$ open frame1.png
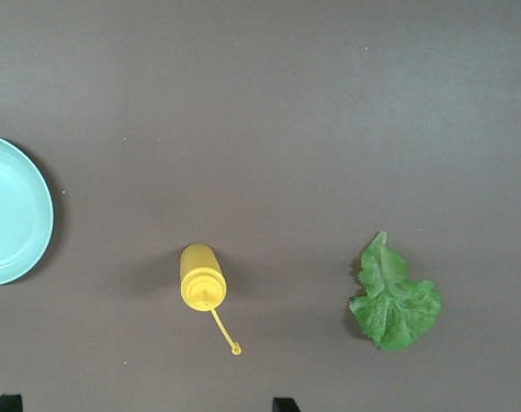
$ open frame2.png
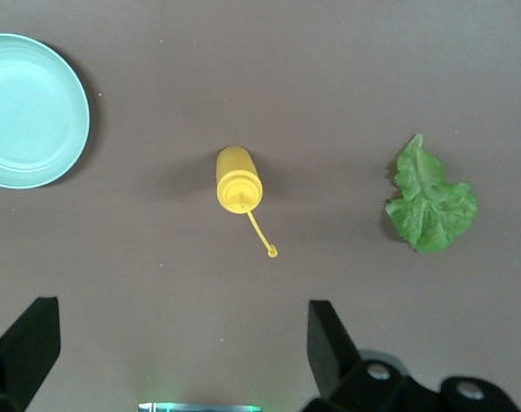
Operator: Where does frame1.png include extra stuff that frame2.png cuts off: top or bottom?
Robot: top
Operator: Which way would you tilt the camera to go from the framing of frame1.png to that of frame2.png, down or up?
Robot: down
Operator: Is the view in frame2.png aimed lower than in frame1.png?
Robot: yes
